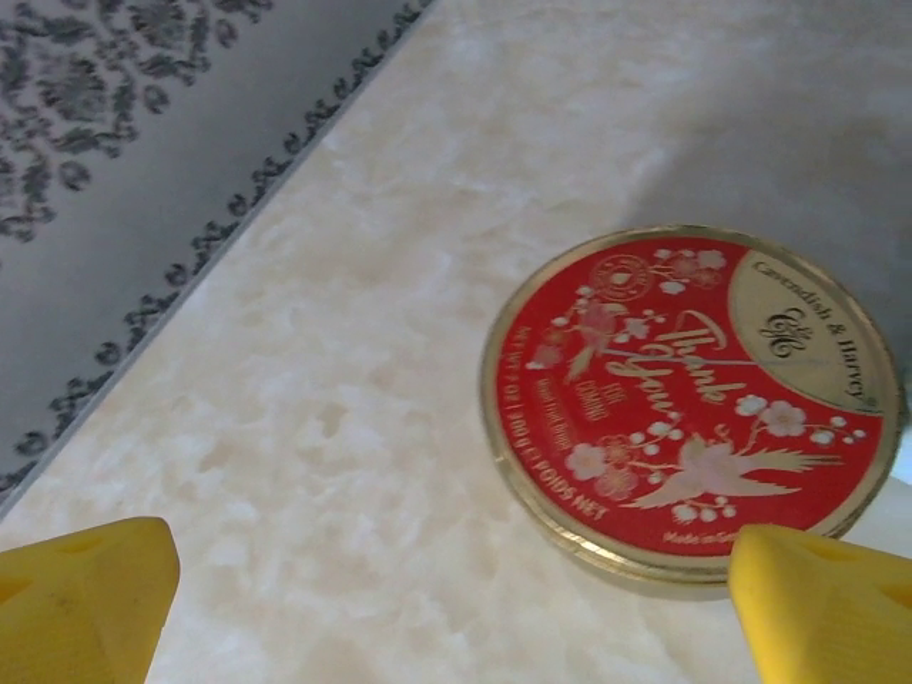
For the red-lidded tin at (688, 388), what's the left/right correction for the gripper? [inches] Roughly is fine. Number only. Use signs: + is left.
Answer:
-2
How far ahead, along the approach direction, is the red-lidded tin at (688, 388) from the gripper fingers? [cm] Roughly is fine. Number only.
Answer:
5
